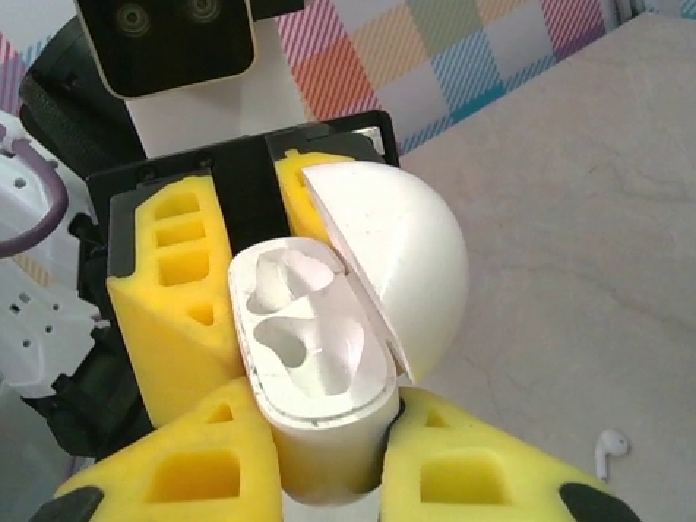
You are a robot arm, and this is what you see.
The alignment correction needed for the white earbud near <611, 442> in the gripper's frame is 7.1 inches to the right and 8.5 inches down.
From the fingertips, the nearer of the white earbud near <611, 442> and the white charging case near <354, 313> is the white charging case.
